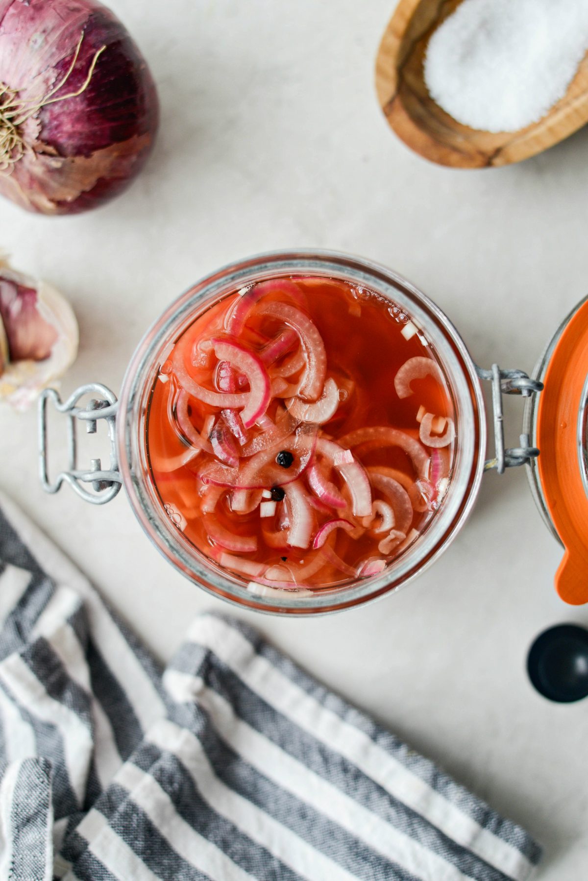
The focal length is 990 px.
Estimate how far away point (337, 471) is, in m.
0.280
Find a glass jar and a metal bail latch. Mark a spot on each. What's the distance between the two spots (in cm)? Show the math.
Glass jar: pixel (171, 523), depth ≈ 28.6 cm
Metal bail latch: pixel (90, 418), depth ≈ 28.3 cm
Offset across the image ≈ 3.8 cm
Depth offset = 28.6 - 28.3 = 0.3 cm
Straight-line distance = √(offset across the image² + depth offset²) = √(3.8² + 0.3²) = 3.8 cm
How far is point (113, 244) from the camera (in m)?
0.346
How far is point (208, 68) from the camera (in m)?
0.342
